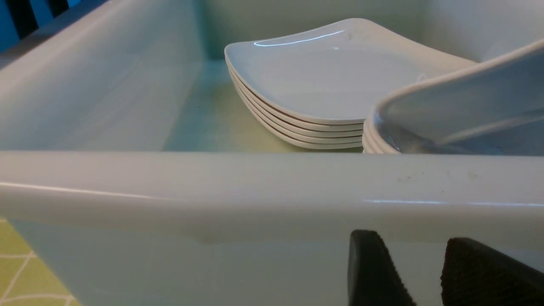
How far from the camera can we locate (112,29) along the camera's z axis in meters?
0.303

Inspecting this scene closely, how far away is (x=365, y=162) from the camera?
123 mm

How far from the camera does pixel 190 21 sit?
49.4 centimetres

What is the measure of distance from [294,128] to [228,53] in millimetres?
160

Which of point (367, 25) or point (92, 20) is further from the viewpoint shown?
point (367, 25)

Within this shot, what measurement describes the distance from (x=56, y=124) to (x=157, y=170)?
14.2 centimetres

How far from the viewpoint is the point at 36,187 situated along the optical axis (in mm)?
120

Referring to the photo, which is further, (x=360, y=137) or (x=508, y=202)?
(x=360, y=137)

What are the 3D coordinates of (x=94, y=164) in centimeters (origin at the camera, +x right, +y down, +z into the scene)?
(-5.9, 0.2, 12.8)

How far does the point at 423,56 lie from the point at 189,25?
0.944 feet

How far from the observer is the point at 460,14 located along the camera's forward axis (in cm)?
42.8

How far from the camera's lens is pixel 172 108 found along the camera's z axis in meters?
0.423

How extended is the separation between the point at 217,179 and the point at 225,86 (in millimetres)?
404

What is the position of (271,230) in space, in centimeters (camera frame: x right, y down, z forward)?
(-0.1, 2.2, 11.6)

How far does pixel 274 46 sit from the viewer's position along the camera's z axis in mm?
496

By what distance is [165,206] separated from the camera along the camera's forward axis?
115 mm

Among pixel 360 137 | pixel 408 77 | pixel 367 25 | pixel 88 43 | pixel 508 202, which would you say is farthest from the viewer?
pixel 367 25

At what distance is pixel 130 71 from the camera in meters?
0.326

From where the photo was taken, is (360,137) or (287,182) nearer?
(287,182)

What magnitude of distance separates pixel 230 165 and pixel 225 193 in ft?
0.041

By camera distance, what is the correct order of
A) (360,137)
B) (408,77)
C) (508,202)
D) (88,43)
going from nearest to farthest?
(508,202)
(88,43)
(360,137)
(408,77)

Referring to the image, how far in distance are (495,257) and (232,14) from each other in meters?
0.521

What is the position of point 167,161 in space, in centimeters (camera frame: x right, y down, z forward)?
(-3.5, 0.1, 12.6)
